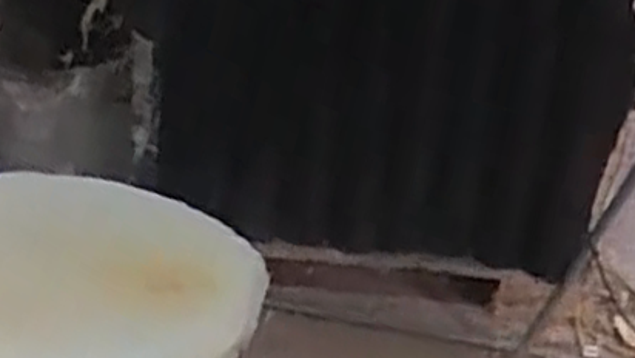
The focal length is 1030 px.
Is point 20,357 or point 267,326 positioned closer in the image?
point 20,357

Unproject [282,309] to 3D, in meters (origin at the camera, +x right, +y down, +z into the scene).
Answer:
(-0.080, 0.299, 2.355)

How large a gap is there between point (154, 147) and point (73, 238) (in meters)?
1.66

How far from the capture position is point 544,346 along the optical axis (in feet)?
7.44

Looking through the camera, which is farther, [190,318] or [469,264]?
[469,264]

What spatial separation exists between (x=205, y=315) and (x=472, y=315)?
1399 millimetres

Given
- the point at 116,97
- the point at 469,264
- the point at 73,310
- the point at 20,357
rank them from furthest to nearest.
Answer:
the point at 116,97 → the point at 469,264 → the point at 73,310 → the point at 20,357

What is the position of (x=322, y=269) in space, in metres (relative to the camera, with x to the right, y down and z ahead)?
(0.012, 0.203, 2.310)

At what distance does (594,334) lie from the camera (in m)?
2.34

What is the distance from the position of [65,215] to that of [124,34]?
1603mm

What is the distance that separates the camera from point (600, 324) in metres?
2.34

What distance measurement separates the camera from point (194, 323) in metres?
1.02

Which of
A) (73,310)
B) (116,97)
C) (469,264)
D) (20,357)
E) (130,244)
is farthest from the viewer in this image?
(116,97)

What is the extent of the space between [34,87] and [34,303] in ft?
5.19

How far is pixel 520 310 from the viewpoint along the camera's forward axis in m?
2.26

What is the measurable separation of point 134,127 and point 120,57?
39.9cm

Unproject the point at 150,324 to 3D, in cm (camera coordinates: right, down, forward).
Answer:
(-16.6, 14.5, 102.1)

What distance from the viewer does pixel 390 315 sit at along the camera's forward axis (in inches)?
91.81

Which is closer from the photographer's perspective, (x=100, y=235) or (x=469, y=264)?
(x=100, y=235)

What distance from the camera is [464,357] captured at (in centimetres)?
226.6

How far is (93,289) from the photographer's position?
109.4 cm

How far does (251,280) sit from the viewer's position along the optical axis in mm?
1088

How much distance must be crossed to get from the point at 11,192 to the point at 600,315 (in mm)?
1509
